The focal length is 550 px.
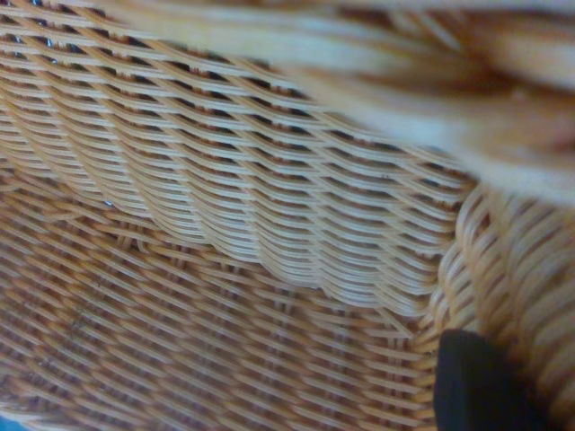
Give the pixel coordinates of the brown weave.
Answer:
(225, 268)

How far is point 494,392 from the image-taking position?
9.4cm

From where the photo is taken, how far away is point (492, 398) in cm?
9.3

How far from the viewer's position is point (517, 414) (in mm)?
89
